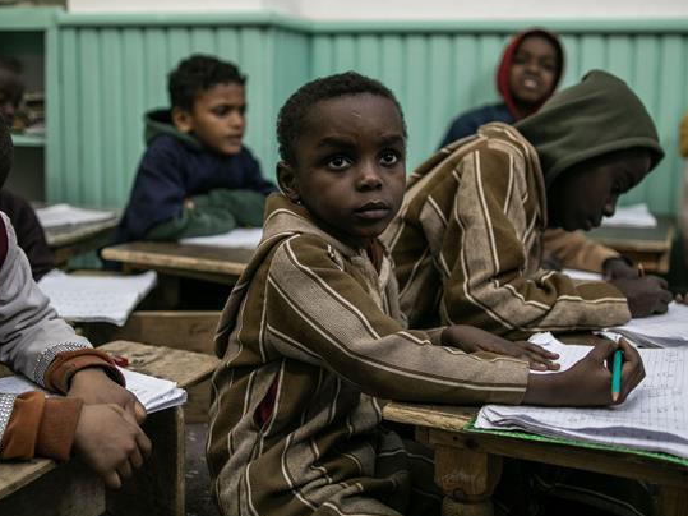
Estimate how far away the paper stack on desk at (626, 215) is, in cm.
343.8
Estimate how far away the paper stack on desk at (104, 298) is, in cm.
244.5
